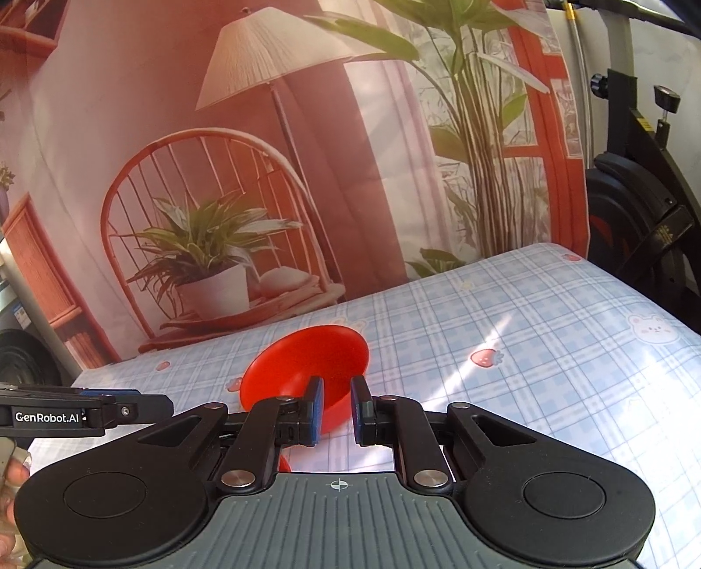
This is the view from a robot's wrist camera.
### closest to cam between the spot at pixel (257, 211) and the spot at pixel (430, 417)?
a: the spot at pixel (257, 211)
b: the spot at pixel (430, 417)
b

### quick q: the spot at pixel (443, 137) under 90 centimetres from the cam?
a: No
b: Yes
b

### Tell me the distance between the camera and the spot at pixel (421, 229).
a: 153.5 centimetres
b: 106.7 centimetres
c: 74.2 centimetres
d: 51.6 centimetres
d

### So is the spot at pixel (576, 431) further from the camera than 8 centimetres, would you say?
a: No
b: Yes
b

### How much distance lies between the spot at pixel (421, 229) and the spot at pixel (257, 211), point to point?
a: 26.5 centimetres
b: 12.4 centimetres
a

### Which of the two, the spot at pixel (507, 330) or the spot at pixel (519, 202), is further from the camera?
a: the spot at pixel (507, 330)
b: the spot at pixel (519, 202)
b

